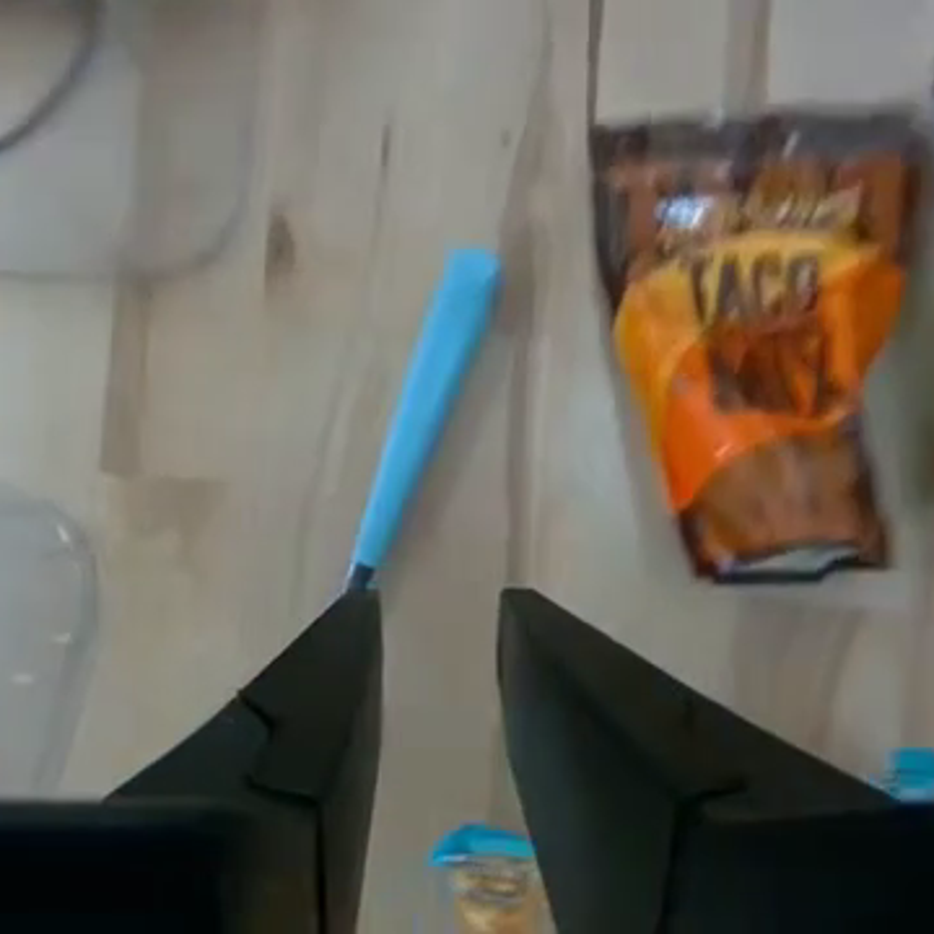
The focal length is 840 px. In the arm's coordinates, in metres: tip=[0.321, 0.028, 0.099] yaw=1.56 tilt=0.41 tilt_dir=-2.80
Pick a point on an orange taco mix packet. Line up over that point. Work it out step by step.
Orange taco mix packet: pixel (756, 208)
Going straight down, the gripper lands at: (472, 559)
Offset right in the picture ~ 0.073 m
Offset up in the picture ~ 0.091 m
Picture right, in the arm's axes = (cos(yaw), sin(yaw)) = (cos(1.56), sin(1.56)) = (0.011, 1.000)
Picture up, in the arm's axes = (-sin(yaw), cos(yaw)) = (-1.000, 0.011)
Move = offset right * picture right + offset up * picture up = 0.073 * (0.011, 1.000) + 0.091 * (-1.000, 0.011) = (-0.090, 0.074) m
Target = tip + move = (0.321, 0.028) + (-0.090, 0.074) = (0.231, 0.102) m
Length of the move = sqrt((-0.090)**2 + 0.074**2) = 0.117 m
Lined up before moving (within 0.02 m)? 0.117 >= 0.02, so no
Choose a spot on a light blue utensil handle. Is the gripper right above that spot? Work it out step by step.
Light blue utensil handle: pixel (460, 307)
Going straight down, the gripper lands at: (472, 559)
Offset right in the picture ~ -0.003 m
Offset up in the picture ~ 0.066 m
Picture right, in the arm's axes = (cos(yaw), sin(yaw)) = (cos(1.56), sin(1.56)) = (0.011, 1.000)
Picture up, in the arm's axes = (-sin(yaw), cos(yaw)) = (-1.000, 0.011)
Move = offset right * picture right + offset up * picture up = -0.003 * (0.011, 1.000) + 0.066 * (-1.000, 0.011) = (-0.066, -0.002) m
Target = tip + move = (0.321, 0.028) + (-0.066, -0.002) = (0.255, 0.026) m
Length of the move = sqrt((-0.066)**2 + (-0.002)**2) = 0.066 m
Lined up (within 0.02 m)? 0.066 >= 0.02, so no
